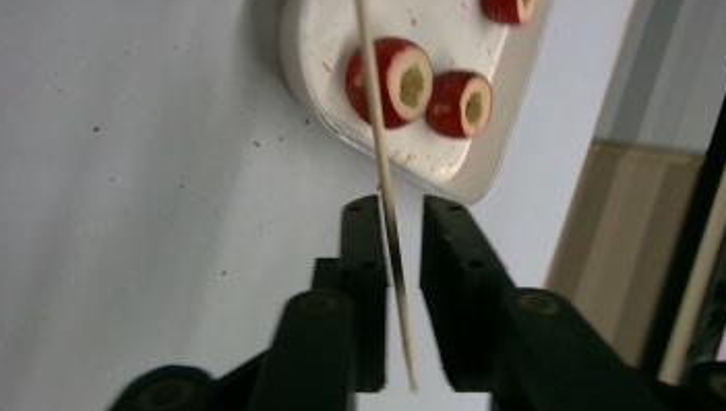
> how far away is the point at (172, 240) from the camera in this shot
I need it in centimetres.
12 cm.
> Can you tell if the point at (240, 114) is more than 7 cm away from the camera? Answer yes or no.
Yes.
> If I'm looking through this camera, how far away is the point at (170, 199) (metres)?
0.12 m.
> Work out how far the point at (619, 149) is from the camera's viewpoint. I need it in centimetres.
124 cm.
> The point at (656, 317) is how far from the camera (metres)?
1.11 m.
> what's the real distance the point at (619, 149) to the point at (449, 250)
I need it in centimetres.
135 cm.
